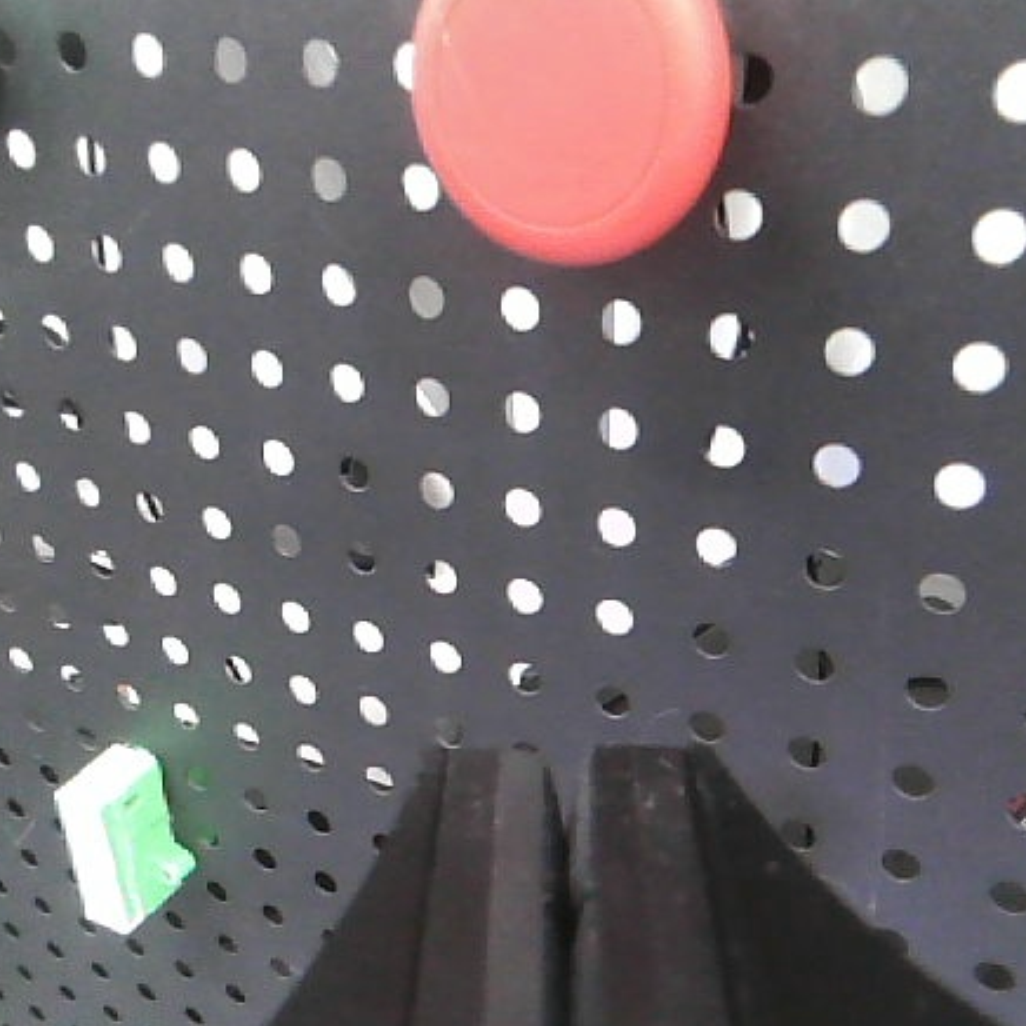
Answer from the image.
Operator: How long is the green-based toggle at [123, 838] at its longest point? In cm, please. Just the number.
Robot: 3.8
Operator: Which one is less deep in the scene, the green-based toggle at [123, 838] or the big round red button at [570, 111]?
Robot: big round red button
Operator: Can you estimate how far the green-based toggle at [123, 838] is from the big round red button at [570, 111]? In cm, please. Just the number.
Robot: 18.6
